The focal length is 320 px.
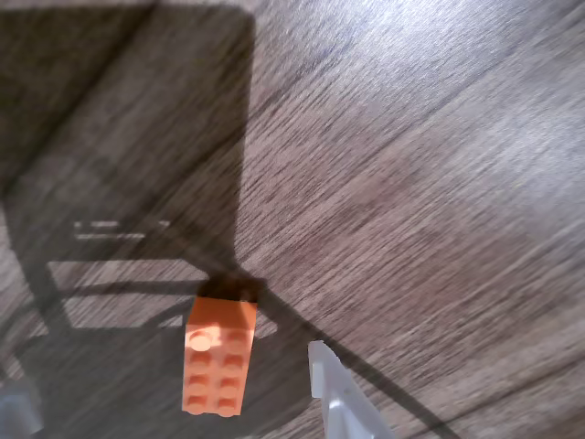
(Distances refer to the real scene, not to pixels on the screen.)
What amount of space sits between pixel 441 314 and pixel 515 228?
0.03 meters

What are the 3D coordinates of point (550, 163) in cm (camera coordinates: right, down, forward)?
(6.9, -1.8, 7.6)

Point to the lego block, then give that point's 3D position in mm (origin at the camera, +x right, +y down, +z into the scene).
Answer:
[219, 358], at (-13, 32, 87)

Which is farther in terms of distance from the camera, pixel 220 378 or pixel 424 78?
pixel 220 378

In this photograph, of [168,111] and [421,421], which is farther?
[421,421]

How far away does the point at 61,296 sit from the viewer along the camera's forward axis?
0.302 feet

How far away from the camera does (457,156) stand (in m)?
0.08

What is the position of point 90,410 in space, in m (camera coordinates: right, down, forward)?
(-0.063, 0.060, 0.112)

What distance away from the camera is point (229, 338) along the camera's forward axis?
0.276 feet

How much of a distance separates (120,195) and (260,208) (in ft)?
0.12

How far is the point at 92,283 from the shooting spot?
9.0 cm

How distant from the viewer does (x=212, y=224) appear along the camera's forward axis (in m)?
0.08

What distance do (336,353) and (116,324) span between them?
69 mm

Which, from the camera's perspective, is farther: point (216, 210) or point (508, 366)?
point (508, 366)

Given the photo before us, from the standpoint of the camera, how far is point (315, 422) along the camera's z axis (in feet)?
0.38

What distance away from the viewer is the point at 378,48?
66 mm

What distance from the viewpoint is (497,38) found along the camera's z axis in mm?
65

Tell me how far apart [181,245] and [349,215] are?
4.5 cm
